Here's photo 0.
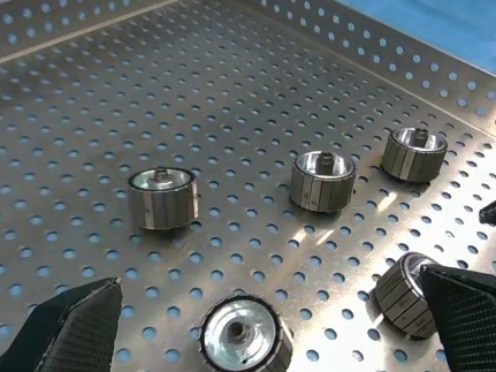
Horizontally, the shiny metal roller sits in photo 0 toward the left.
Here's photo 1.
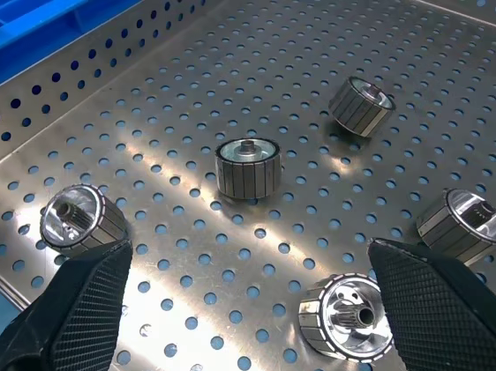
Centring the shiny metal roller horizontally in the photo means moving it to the left.
